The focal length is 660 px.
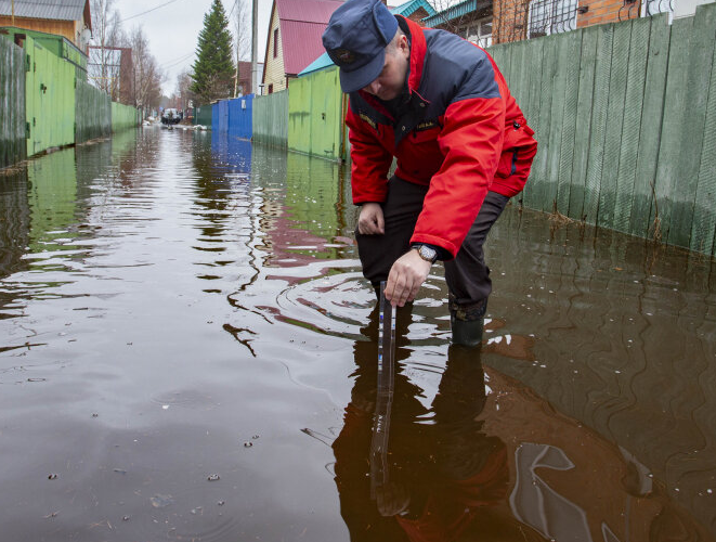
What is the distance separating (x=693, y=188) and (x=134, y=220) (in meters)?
4.84

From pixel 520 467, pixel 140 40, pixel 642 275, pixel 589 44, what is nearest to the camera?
pixel 520 467

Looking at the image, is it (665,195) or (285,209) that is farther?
(285,209)

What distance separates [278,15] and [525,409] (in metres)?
34.7

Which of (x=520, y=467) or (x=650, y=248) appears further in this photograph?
(x=650, y=248)

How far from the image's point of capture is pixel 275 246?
5.25 meters

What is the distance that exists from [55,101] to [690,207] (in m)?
14.0

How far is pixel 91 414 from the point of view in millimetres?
2283

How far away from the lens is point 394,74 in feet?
7.61

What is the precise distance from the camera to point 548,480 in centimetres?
200

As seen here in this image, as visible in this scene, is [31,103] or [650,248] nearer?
[650,248]

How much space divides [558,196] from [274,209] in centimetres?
309

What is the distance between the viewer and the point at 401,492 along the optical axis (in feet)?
6.32

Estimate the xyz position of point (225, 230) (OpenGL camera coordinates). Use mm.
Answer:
(-1178, 369, -5852)

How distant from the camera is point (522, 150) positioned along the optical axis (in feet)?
9.34

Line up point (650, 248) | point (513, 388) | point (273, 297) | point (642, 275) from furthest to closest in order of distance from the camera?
1. point (650, 248)
2. point (642, 275)
3. point (273, 297)
4. point (513, 388)

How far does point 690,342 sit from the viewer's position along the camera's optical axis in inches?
125

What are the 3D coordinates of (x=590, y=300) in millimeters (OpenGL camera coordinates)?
(1360, -169, -3844)

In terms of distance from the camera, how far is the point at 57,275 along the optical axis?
3993 mm

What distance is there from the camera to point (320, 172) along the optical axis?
12.1 m

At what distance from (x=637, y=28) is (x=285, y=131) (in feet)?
52.1

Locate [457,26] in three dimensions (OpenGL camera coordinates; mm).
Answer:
(2297, 5638, -14788)

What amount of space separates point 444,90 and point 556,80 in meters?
5.01
